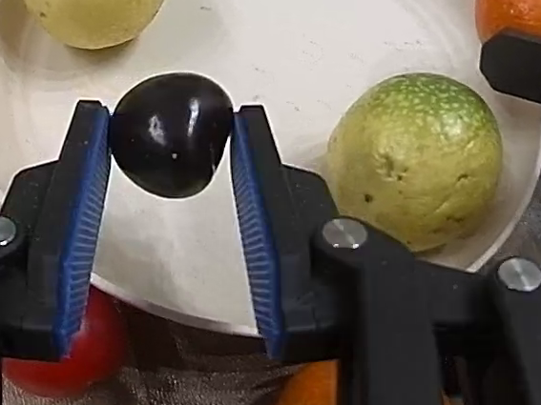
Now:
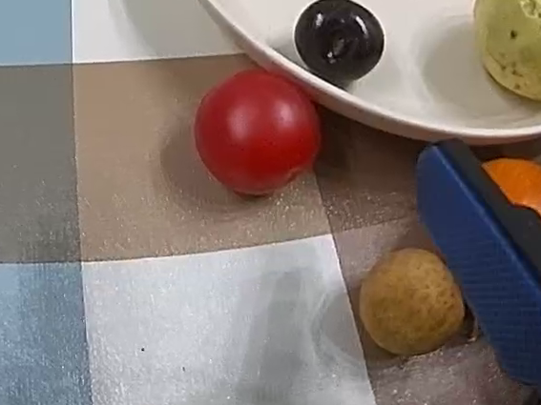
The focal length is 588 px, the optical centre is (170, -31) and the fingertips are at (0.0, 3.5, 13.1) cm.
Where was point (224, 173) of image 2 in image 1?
[15, 384]
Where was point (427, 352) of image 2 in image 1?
out of view
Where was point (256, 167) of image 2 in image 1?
[55, 383]
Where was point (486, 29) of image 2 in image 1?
[336, 186]
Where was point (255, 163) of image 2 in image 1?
[53, 380]
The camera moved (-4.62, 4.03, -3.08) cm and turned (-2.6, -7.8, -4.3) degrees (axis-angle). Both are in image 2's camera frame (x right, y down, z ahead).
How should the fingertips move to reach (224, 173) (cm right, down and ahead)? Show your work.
In image 1: (15, 384)
Lens distortion: too large to triangulate
Depth ≈ 15.7 cm
Right of the camera ≈ 1.5 cm
Down from the camera ≈ 5.7 cm
From the fingertips = (right, down, depth) - fingertips = (1.5, 5.7, 15.7) - (0.0, 3.5, 13.1) = (1.5, 2.2, 2.6) cm
Between the fingers? no
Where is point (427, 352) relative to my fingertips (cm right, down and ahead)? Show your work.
In image 1: out of view, so can't triangulate
Depth ≈ 12.2 cm
Right of the camera ≈ 7.0 cm
Down from the camera ≈ 10.4 cm
From the fingertips = (right, down, depth) - fingertips = (7.0, 10.4, 12.2) - (0.0, 3.5, 13.1) = (7.0, 6.9, -0.9) cm
Between the fingers? no
